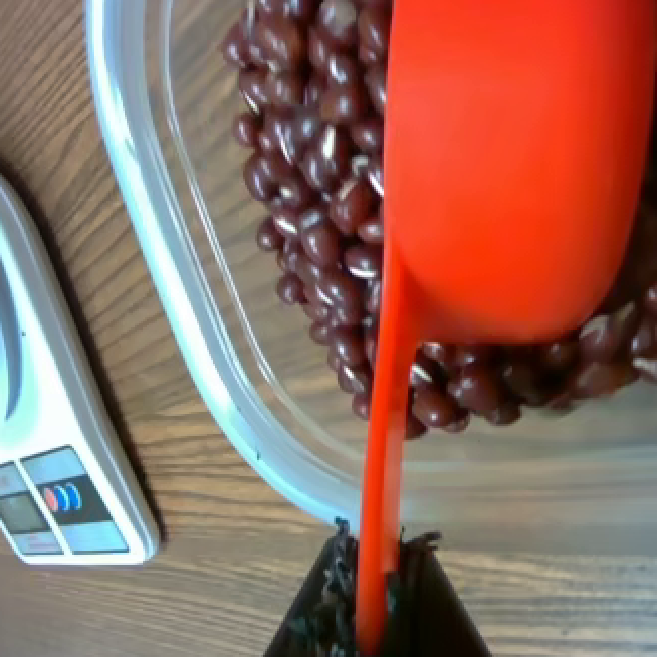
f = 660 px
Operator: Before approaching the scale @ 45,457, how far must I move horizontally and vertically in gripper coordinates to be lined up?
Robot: 16.4 cm to the left, then 10.6 cm down
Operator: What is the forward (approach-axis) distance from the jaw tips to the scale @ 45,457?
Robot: 17.8 cm
